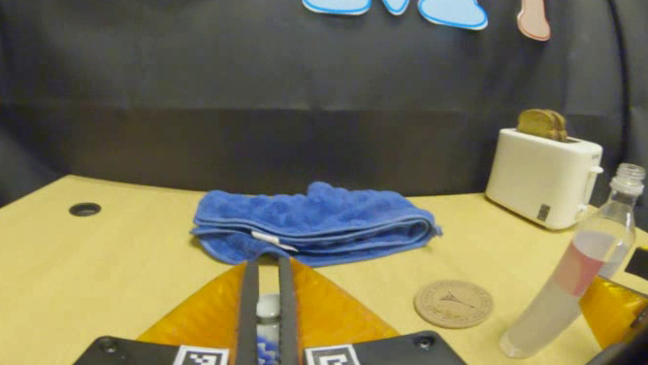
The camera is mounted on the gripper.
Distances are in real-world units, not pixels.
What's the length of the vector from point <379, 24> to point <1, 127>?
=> 33.0 in
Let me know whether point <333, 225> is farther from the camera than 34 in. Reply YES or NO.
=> NO
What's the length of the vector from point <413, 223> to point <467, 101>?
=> 12.0 in
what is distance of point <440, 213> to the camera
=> 21.4 in
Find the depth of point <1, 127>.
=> 15.5 in
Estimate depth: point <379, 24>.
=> 18.6 in
